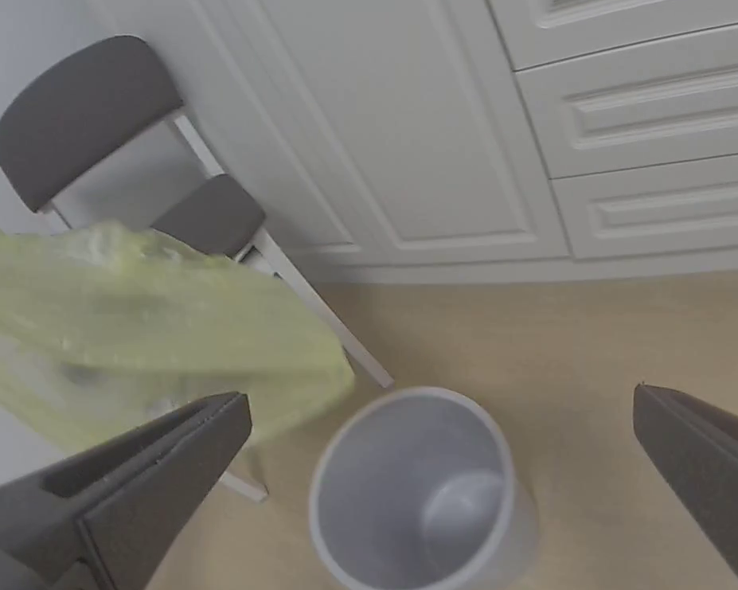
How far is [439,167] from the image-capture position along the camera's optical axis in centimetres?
63.9

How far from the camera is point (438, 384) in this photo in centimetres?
76.6

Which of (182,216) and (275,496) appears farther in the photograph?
(275,496)

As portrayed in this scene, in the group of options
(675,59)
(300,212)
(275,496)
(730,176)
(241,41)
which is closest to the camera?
(675,59)

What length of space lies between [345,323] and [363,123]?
0.508 m

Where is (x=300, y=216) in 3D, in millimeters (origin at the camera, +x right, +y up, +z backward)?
(-157, 173, -924)

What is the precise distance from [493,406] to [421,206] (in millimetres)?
372

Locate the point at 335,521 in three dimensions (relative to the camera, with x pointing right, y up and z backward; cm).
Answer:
(-4.3, -26.1, -46.3)

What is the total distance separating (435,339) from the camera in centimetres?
83.8

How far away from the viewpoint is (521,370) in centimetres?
69.3

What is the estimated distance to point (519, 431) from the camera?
2.058ft

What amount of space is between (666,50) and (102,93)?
36.73 inches

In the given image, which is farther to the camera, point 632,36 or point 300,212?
point 300,212

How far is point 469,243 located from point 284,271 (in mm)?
352

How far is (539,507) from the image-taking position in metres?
0.539

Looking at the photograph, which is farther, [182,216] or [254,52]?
[182,216]

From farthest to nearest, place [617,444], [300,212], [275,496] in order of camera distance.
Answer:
[300,212] > [275,496] > [617,444]

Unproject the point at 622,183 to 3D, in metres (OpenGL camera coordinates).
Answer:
(0.367, 0.148, -0.509)

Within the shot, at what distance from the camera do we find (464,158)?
23.71 inches

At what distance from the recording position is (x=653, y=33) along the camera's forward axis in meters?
0.328

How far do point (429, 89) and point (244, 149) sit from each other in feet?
1.484

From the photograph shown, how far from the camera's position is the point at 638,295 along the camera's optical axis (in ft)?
2.109

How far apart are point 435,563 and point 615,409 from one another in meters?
0.345
